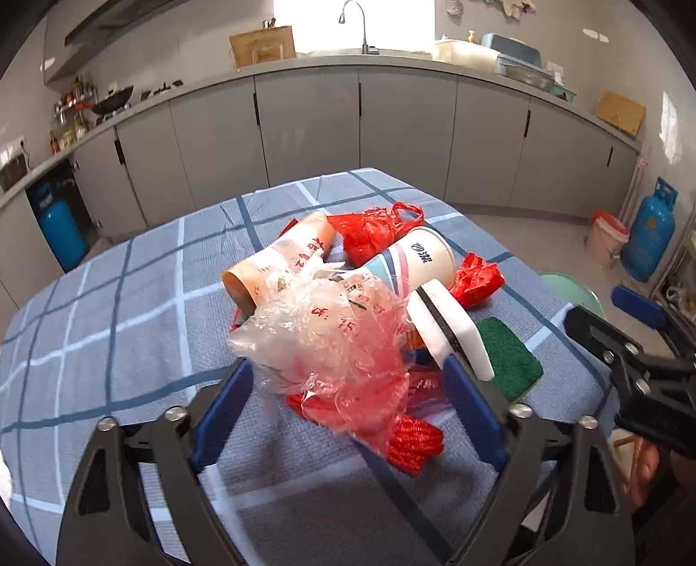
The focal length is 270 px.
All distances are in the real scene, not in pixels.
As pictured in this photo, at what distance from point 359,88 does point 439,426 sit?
114.1 centimetres

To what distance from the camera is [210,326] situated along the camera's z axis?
0.228m

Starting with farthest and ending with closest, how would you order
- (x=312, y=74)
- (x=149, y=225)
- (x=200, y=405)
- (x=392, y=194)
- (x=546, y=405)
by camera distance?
(x=149, y=225)
(x=312, y=74)
(x=392, y=194)
(x=546, y=405)
(x=200, y=405)

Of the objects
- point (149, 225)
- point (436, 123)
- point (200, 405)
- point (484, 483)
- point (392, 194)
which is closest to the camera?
point (200, 405)

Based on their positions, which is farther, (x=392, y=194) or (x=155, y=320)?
(x=392, y=194)

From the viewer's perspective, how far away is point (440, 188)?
1215 millimetres

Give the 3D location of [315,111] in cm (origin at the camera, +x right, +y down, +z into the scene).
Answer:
(-13.3, -70.9, 94.8)

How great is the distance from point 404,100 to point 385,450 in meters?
1.179

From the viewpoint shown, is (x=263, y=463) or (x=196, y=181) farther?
(x=196, y=181)

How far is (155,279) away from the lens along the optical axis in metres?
0.277

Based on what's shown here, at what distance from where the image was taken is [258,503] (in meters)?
0.121

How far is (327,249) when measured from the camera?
285mm

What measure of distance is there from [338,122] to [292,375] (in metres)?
1.115

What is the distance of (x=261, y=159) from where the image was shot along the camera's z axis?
1080mm

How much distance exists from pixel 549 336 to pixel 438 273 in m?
0.138

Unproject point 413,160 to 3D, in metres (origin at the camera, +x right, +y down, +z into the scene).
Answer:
(0.301, -0.555, 1.116)

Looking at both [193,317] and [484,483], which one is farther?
[193,317]

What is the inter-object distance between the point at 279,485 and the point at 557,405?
0.220 metres

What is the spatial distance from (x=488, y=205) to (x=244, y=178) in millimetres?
1250

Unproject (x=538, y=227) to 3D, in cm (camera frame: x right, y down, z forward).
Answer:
(111.8, -32.8, 126.8)

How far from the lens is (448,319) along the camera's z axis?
0.131m

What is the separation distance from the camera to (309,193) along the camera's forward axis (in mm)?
418

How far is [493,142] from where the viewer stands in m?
1.023
